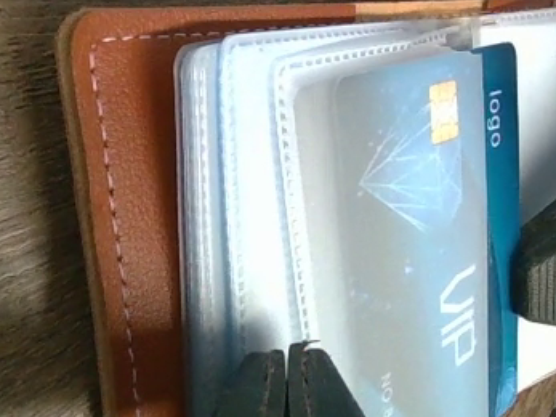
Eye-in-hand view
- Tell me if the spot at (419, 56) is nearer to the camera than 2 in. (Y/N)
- N
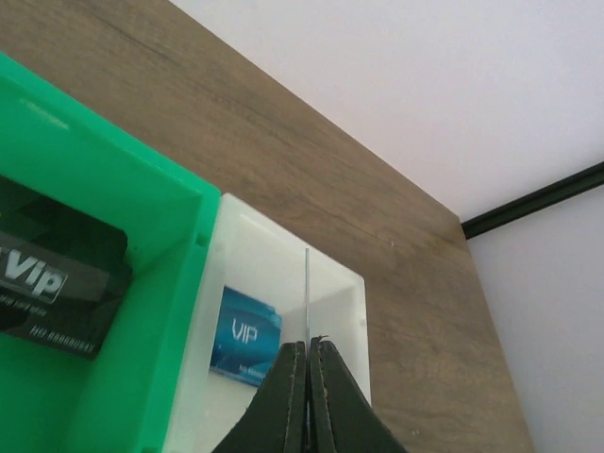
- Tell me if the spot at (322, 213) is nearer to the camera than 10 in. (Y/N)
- N
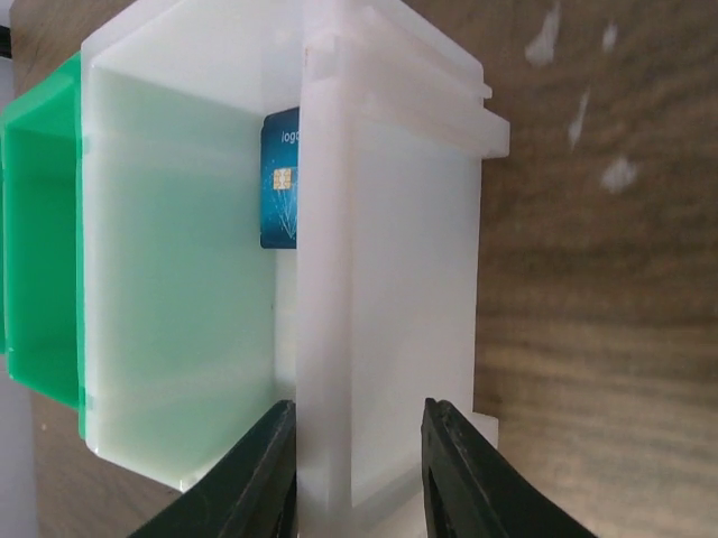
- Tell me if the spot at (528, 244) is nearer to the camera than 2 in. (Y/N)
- N
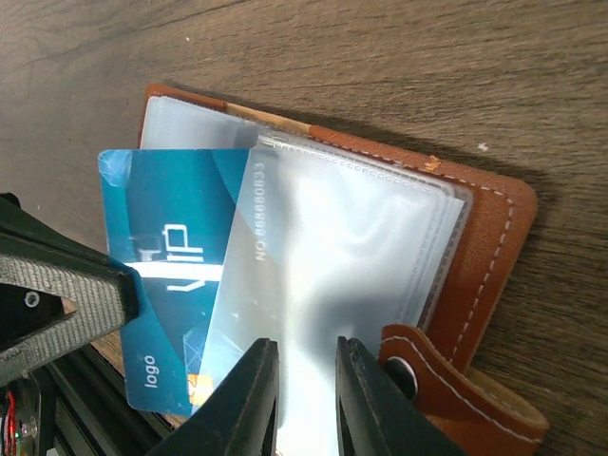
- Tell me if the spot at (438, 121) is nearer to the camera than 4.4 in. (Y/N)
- Y
